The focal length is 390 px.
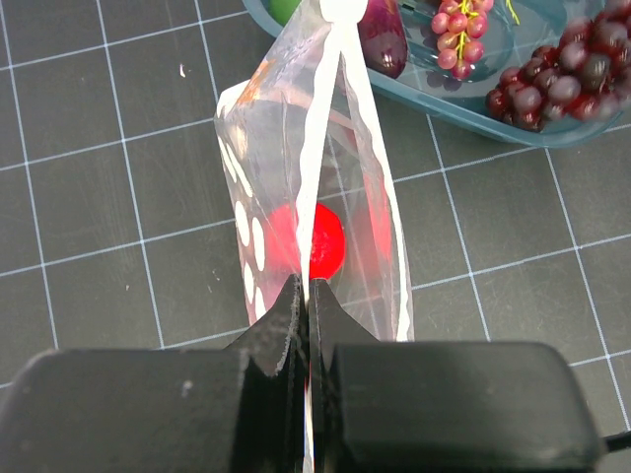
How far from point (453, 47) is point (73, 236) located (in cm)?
42.2

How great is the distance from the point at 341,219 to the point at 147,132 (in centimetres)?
21.9

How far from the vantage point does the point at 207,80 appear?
1.318 ft

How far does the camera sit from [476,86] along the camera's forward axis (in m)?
0.396

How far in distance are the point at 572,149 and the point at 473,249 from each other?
14.6 cm

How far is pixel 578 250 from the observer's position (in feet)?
1.248

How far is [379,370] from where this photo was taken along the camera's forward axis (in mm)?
33

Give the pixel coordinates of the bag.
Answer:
(246, 198)

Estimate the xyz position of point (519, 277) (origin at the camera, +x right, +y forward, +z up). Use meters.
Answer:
(0.200, 0.379, -0.038)

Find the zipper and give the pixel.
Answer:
(317, 168)

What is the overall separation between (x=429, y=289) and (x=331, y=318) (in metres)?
0.301

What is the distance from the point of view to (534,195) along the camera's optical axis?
386mm

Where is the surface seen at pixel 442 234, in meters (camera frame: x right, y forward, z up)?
(0.125, 0.384, 0.005)

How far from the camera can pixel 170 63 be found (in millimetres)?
404

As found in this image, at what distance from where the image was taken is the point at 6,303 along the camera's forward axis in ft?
1.256

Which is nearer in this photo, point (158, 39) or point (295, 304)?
point (295, 304)

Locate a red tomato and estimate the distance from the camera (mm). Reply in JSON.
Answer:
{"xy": [320, 242], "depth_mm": 321}

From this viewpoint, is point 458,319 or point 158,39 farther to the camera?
point 158,39

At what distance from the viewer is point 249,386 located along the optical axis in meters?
0.038

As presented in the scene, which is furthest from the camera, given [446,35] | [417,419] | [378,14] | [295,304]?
[446,35]
